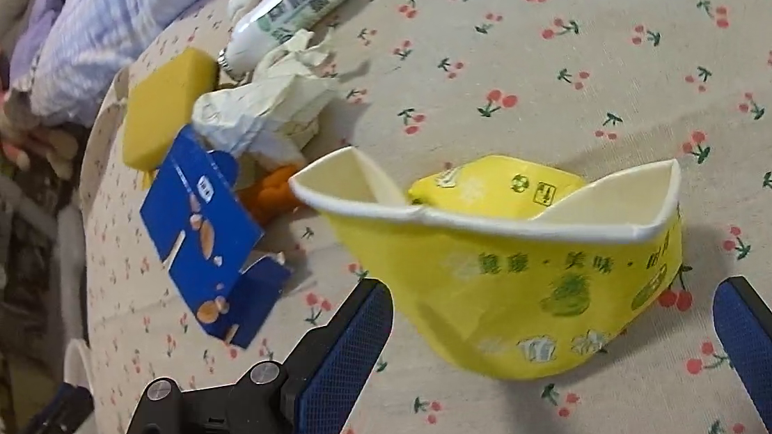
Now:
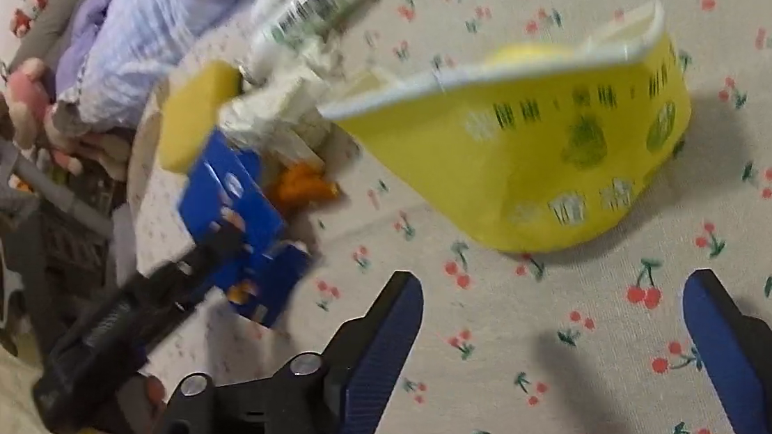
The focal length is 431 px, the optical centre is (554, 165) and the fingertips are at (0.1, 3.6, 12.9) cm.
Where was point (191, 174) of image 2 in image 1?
[155, 174]
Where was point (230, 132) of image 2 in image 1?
[207, 129]
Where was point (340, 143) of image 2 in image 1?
[329, 142]
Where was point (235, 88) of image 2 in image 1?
[212, 81]
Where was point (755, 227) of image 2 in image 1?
out of view
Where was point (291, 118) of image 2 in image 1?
[281, 117]
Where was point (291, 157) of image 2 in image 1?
[275, 158]
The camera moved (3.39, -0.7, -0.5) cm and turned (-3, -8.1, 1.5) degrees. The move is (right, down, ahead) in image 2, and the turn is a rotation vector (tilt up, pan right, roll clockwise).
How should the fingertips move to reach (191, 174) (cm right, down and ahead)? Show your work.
Same point in image 1: (155, 174)
Lens distortion: large, but it has little effect on this depth
Without the rotation = (155, 174) rotated by (3, 8.1, -1.5) degrees = (256, 160)
Disparity in x = 256 - 191 = 65 px
Pixels from centre = 256 - 554 = -298 px
Depth = (focal length * move right - pixels from centre * move ahead) / disparity = (431 * 3.39 - (-298) * (-0.5)) / 65 = (1461.09 - 149) / 65 = 1312.09 / 65 = 20.2 cm
Right of the camera ≈ -23.3 cm
Down from the camera ≈ 0.6 cm
From the fingertips = (right, down, depth) - fingertips = (-23.3, 0.6, 20.2) - (0.1, 3.6, 12.9) = (-23.4, -3.0, 7.3) cm
Between the fingers? no
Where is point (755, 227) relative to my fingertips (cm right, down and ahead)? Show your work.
Same point in image 1: out of view, so can't triangulate
Estimated depth ≈ 13.9 cm
Right of the camera ≈ 7.1 cm
Down from the camera ≈ 2.2 cm
From the fingertips = (right, down, depth) - fingertips = (7.1, 2.2, 13.9) - (0.1, 3.6, 12.9) = (7.0, -1.4, 1.0) cm
Between the fingers? no
